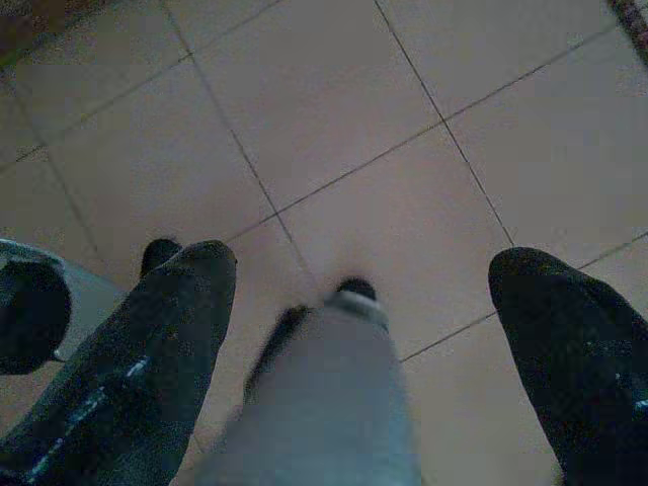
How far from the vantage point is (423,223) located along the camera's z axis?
0.628 m

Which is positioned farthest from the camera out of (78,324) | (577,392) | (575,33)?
(575,33)

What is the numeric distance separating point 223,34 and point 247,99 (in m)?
0.109

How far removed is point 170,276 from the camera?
7.6 centimetres

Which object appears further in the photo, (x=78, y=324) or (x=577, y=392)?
(x=78, y=324)

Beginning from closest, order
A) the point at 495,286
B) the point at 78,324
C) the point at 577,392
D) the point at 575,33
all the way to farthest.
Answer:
the point at 577,392
the point at 495,286
the point at 78,324
the point at 575,33

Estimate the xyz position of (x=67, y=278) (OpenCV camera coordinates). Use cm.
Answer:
(-21.8, 3.5, 34.7)

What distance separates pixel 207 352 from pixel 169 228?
2.031 ft

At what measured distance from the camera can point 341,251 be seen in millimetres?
638

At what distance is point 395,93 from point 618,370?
2.025ft

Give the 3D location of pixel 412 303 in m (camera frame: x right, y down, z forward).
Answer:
(0.135, 0.100, 0.629)

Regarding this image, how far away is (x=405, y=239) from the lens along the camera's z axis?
63.1 cm

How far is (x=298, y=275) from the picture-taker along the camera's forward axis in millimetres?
644

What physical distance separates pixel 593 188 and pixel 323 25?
475 millimetres

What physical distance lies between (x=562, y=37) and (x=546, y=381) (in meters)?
0.693

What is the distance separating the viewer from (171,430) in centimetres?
6.6

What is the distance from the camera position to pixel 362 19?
0.624 m

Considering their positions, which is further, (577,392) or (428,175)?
(428,175)

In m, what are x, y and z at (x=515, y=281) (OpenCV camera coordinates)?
(0.042, 0.010, 0.091)

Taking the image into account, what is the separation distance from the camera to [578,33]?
0.601 m

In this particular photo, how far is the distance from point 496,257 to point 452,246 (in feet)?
1.785

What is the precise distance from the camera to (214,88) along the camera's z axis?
0.638 m

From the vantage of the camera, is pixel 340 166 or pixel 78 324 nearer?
pixel 78 324
